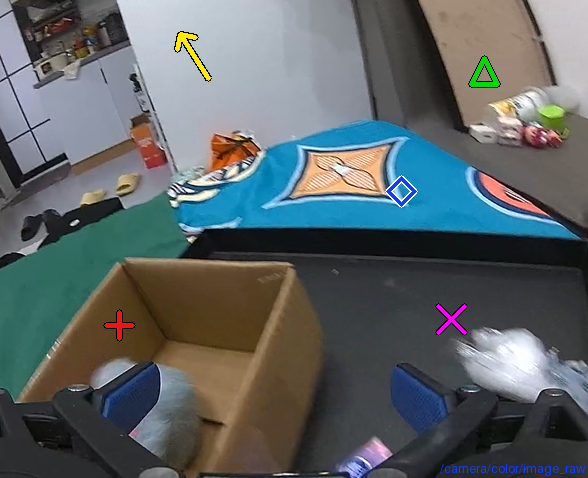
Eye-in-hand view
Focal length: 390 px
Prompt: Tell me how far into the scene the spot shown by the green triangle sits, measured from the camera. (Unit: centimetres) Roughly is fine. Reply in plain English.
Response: The distance from the camera to the spot shown by the green triangle is 68 centimetres.

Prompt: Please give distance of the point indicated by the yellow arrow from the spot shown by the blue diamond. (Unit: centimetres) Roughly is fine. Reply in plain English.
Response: The point indicated by the yellow arrow and the spot shown by the blue diamond sit about 125 centimetres from each other.

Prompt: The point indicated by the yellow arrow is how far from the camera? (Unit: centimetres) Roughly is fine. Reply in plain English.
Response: The camera's distance to the point indicated by the yellow arrow comes out to 132 centimetres.

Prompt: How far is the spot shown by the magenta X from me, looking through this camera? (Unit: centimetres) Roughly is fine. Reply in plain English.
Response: The camera sees the spot shown by the magenta X at a depth of 30 centimetres.

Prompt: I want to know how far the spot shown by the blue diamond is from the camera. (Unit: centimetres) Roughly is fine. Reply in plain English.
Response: Looking through the camera, the spot shown by the blue diamond is about 48 centimetres away.

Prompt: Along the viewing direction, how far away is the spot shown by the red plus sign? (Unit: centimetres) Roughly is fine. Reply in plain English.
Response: The distance from the camera to the spot shown by the red plus sign is 29 centimetres.

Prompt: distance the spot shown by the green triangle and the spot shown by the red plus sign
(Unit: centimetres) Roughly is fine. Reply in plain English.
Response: The distance from the spot shown by the green triangle to the spot shown by the red plus sign is 79 centimetres.

